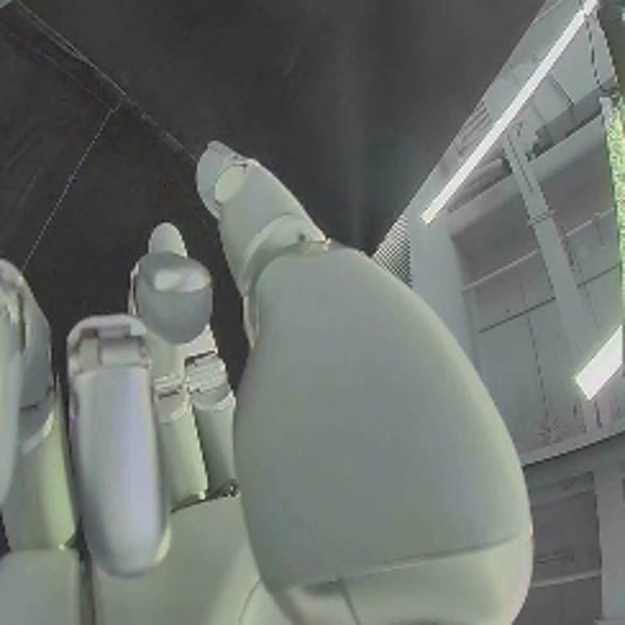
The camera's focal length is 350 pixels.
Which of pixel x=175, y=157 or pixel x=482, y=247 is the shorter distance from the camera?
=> Pixel x=175, y=157
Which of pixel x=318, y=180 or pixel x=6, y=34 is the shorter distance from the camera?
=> Pixel x=6, y=34
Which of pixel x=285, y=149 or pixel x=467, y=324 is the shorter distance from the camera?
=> Pixel x=285, y=149
